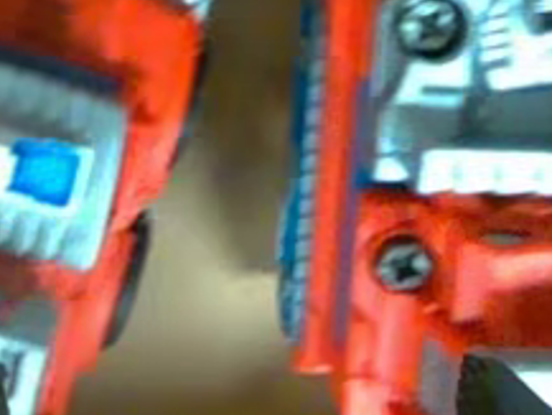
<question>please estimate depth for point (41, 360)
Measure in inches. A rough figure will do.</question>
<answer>5</answer>
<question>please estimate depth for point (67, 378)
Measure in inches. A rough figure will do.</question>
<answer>6</answer>
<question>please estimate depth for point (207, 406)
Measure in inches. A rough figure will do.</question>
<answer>9</answer>
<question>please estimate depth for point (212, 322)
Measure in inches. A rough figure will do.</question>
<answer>9</answer>
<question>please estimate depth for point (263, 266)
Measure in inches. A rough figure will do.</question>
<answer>8</answer>
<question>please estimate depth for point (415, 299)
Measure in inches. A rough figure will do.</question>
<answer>6</answer>
